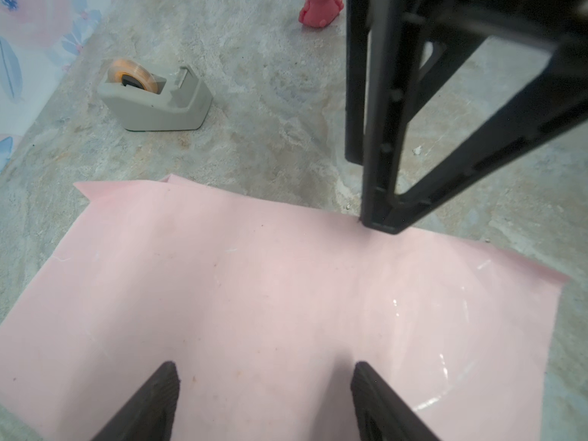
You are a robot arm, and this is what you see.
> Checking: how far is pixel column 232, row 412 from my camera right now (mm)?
about 104 mm
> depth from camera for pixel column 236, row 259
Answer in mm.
about 130 mm
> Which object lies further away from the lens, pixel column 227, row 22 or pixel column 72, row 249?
pixel column 227, row 22
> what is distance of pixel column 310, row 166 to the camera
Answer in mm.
about 232 mm
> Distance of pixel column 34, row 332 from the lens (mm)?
about 131 mm
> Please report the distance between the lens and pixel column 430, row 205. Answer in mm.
about 88 mm
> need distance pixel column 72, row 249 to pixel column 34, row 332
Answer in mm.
about 48 mm
